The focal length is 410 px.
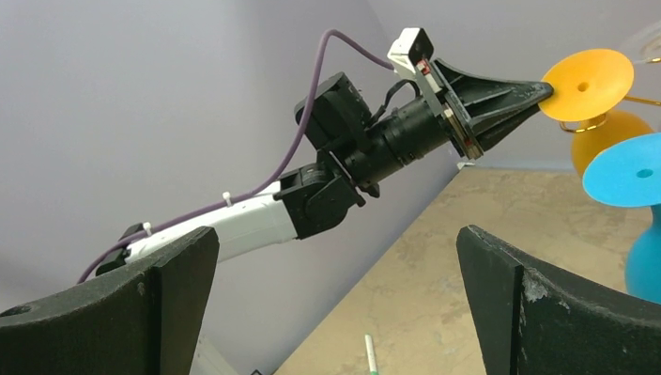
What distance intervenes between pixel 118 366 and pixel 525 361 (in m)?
0.09

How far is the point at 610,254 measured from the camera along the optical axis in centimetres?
61.9

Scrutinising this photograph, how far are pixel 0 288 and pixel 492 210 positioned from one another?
916mm

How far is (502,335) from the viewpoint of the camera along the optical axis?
109mm

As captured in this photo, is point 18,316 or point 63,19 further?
point 63,19

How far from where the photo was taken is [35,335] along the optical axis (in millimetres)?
62

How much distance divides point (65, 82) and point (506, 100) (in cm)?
68.9

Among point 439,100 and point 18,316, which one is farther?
point 439,100

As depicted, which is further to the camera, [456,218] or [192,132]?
[456,218]

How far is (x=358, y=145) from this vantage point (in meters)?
0.42

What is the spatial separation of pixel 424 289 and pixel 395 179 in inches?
12.68

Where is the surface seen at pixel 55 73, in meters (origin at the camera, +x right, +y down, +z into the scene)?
(-0.454, -0.188, 0.681)

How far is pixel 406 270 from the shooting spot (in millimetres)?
879

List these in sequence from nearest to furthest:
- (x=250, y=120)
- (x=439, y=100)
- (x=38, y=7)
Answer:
1. (x=439, y=100)
2. (x=38, y=7)
3. (x=250, y=120)

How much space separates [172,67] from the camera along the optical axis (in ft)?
2.51

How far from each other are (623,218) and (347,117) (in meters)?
0.55

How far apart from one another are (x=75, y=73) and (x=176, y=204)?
27.7 cm

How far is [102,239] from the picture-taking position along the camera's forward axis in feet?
2.40

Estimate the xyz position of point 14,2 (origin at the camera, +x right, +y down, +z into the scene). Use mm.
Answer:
(-497, -291, 651)

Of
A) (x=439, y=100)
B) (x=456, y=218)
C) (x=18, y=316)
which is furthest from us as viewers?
(x=456, y=218)

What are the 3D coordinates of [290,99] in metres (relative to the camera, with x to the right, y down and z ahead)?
(-0.085, -0.189, 0.880)

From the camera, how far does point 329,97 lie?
1.283 ft

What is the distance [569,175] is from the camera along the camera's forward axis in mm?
814
